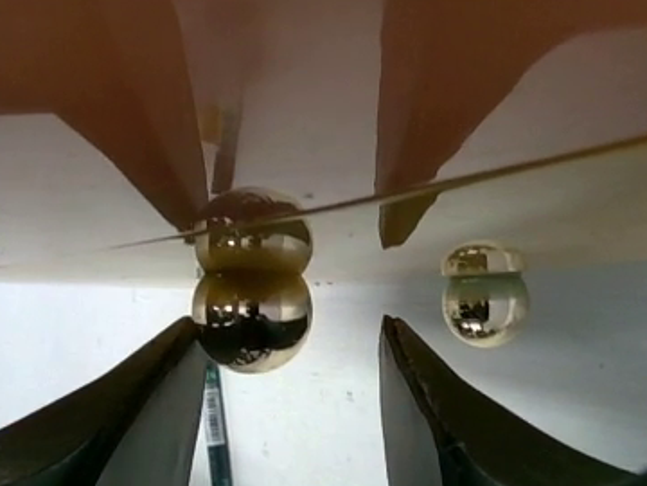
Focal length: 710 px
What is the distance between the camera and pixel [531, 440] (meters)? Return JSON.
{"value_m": 0.084}
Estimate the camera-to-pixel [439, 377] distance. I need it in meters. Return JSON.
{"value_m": 0.109}
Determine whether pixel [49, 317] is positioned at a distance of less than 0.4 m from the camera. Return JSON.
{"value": false}
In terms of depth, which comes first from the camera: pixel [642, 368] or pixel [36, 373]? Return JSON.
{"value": "pixel [642, 368]"}
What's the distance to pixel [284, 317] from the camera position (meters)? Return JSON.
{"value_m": 0.133}
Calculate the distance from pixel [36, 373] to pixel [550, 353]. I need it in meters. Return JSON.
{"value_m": 0.485}
